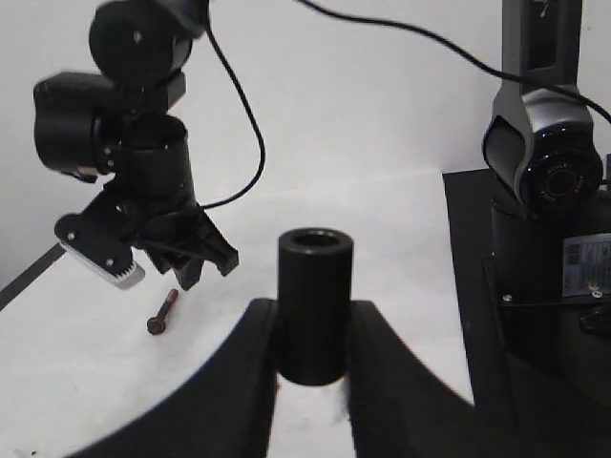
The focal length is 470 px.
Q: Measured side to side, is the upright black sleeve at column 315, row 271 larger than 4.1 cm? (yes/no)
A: no
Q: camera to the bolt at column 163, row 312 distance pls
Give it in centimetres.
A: approx. 52.2 cm
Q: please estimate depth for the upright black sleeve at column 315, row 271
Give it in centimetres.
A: approx. 10.2 cm
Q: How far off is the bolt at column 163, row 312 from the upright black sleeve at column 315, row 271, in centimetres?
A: approx. 46.0 cm
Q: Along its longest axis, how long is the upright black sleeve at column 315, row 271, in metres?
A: approx. 0.036 m
